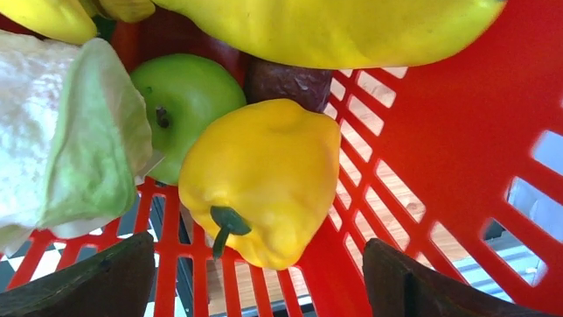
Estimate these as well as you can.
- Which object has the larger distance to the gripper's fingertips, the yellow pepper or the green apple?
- The green apple
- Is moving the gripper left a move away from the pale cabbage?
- Nope
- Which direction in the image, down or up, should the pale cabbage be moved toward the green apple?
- Up
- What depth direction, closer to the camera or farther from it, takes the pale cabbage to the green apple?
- Farther
